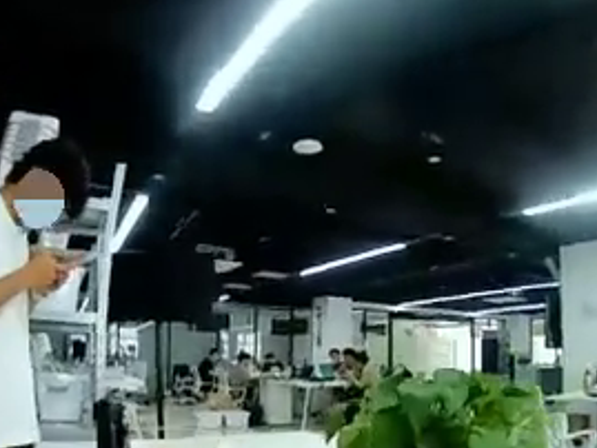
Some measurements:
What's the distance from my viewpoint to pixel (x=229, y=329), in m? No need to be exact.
6.5 m

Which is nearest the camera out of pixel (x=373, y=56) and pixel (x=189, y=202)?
pixel (x=373, y=56)

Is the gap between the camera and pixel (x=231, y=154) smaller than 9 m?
yes

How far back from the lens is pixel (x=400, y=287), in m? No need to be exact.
5.9 m

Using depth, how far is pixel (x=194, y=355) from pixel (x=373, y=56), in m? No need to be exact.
5.4 m

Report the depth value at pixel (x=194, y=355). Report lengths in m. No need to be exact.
6.7 m

